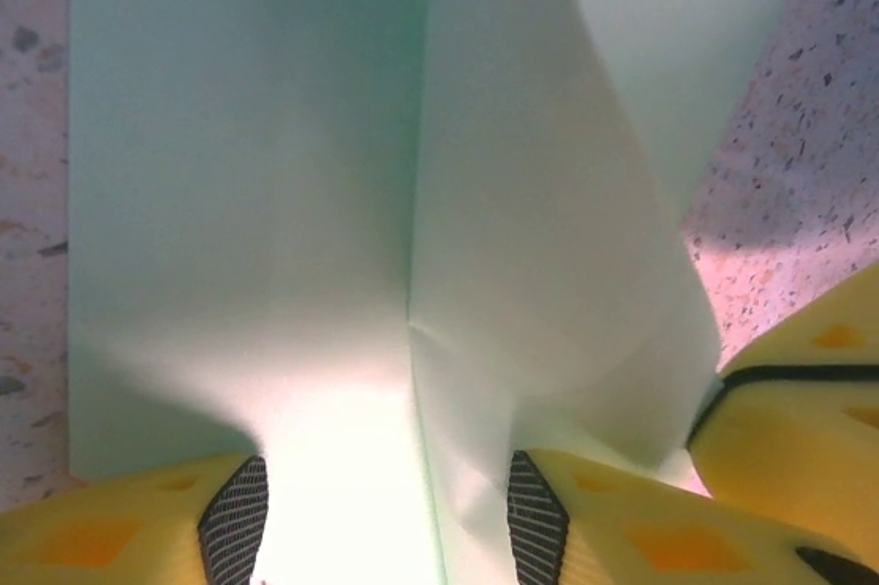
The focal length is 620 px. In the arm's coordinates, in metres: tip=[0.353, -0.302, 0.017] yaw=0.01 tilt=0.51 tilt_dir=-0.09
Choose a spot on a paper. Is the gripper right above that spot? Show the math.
Paper: pixel (378, 253)
Where the gripper would land: (357, 440)
Offset right in the picture ≈ 0.004 m
Offset up in the picture ≈ 0.034 m
Picture right, in the arm's axes = (cos(yaw), sin(yaw)) = (cos(0.01), sin(0.01)) = (1.000, 0.010)
Picture up, in the arm's axes = (-sin(yaw), cos(yaw)) = (-0.010, 1.000)
Move = offset right · picture right + offset up · picture up = 0.004 · (1.000, 0.010) + 0.034 · (-0.010, 1.000) = (0.004, 0.034) m
New position = tip + move = (0.353, -0.302) + (0.004, 0.034) = (0.357, -0.268) m
Length of the move = √(0.004² + 0.034²) = 0.034 m
Lined up (within 0.02 m)? 0.034 ≥ 0.02, so no
